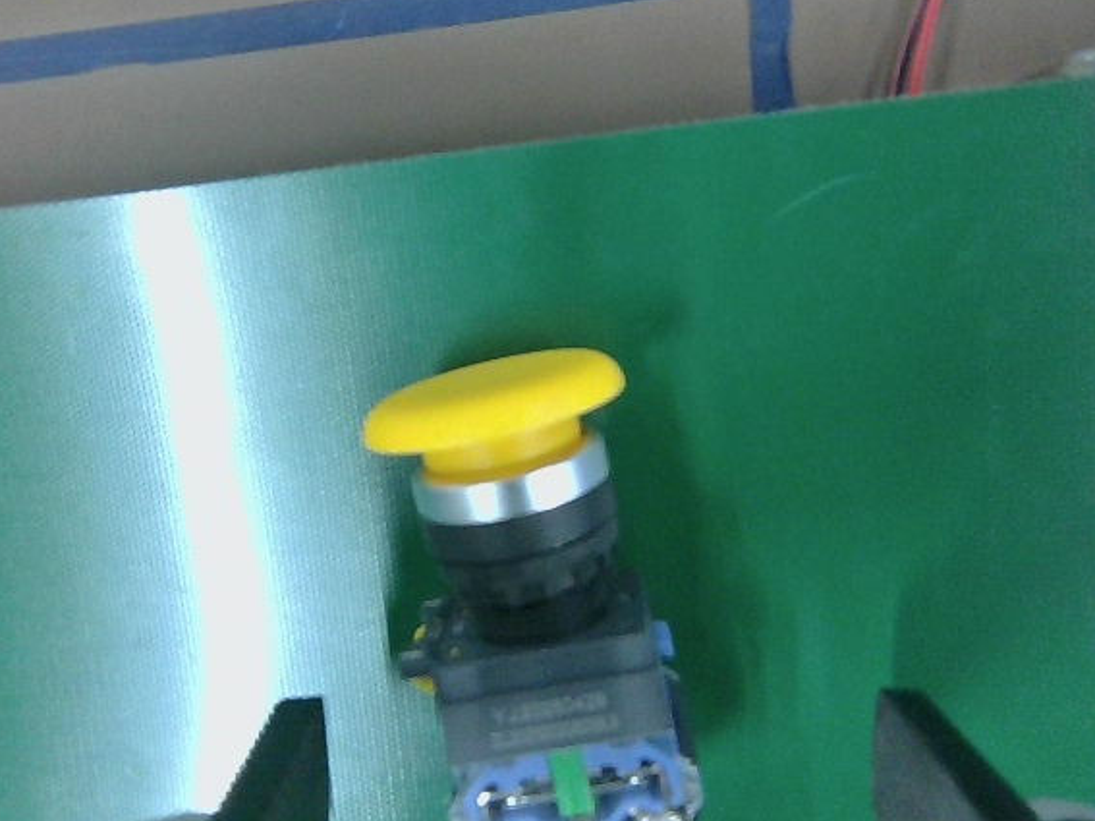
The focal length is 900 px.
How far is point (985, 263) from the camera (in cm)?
14.4
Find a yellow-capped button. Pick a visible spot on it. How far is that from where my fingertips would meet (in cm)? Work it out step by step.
Where the fingertips would meet: at (595, 713), depth ~ 16.0 cm
Yellow-capped button: at (501, 418), depth ~ 13.0 cm
Ahead = object depth - fingertip depth = 13.0 - 16.0 = -3.0 cm
Right of the fingertips ~ -1.6 cm
Down from the fingertips ~ -5.4 cm
Distance = sqrt(ahead**2 + right**2 + down**2) = sqrt((-3.0)**2 + (-1.6)**2 + (-5.4)**2) = 6.4 cm
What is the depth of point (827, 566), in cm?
15.3
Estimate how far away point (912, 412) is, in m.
0.15
